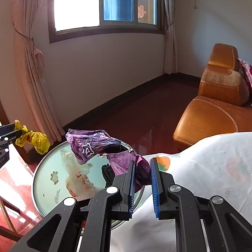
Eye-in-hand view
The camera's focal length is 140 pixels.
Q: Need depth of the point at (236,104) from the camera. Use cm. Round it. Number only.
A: 81
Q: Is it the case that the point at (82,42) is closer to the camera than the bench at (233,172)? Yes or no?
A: no
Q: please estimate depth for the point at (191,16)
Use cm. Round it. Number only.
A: 166
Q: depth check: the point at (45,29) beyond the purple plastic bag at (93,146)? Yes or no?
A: yes
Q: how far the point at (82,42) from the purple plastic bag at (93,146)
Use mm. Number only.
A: 1212
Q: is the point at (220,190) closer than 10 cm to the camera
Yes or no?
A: no
